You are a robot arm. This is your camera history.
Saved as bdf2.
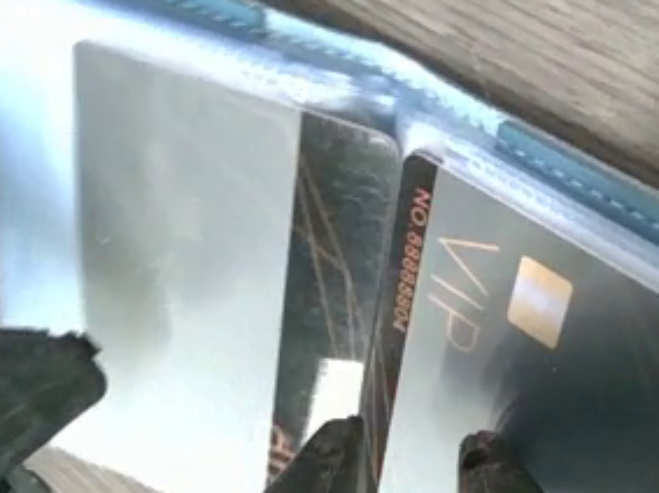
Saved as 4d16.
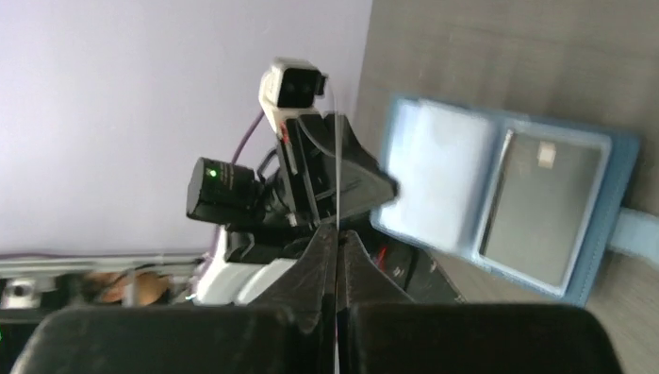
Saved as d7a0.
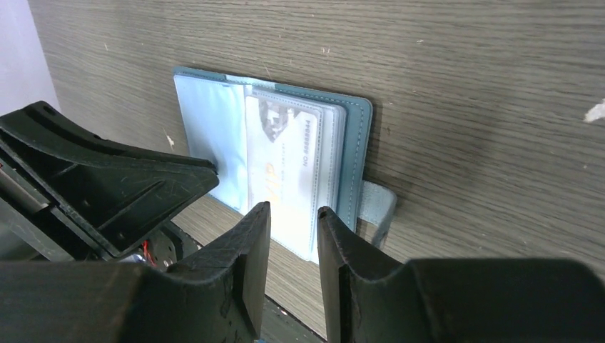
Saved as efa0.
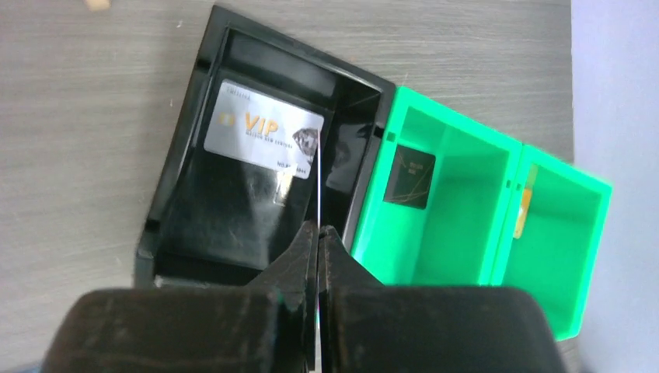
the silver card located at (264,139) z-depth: 26.5 centimetres
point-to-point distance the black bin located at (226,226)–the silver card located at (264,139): 7.3 centimetres
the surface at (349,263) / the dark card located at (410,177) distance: 23.5 centimetres
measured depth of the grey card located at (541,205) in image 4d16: 23.3 centimetres
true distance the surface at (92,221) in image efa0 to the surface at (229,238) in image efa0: 9.3 centimetres
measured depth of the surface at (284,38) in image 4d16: 69.0 centimetres
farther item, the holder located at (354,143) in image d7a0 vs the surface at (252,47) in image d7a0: the surface at (252,47) in image d7a0
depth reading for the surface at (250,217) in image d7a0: 12.3 centimetres
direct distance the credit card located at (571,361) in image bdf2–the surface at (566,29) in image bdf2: 4.2 centimetres
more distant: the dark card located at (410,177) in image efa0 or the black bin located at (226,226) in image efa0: the dark card
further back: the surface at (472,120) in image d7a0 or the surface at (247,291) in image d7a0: the surface at (472,120) in image d7a0
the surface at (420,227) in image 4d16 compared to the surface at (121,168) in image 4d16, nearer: the surface at (420,227) in image 4d16
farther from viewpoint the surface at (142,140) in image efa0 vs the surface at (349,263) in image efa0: the surface at (142,140) in image efa0
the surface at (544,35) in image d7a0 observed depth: 9.7 centimetres
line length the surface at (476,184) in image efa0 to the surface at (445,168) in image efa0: 4.4 centimetres
